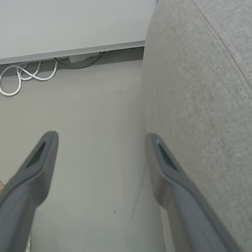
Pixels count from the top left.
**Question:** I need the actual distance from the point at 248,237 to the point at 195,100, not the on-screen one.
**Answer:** about 10.7 cm

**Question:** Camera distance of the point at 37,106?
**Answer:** about 62.1 cm

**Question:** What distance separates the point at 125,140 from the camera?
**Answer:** about 54.0 cm

